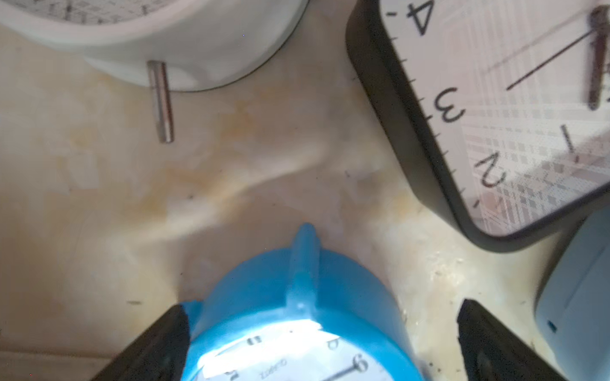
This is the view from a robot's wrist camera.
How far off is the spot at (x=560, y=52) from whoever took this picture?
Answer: About 8.7 centimetres
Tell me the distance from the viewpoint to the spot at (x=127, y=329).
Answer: About 14.8 centimetres
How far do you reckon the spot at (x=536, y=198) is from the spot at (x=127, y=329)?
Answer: About 18.2 centimetres
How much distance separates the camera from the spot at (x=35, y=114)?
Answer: About 12.8 centimetres
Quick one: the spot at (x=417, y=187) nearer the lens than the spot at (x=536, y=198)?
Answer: No
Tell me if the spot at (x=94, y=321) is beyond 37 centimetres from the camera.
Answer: No
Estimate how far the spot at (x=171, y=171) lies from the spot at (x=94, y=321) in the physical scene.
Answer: About 7.9 centimetres
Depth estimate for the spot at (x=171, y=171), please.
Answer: About 13.1 centimetres
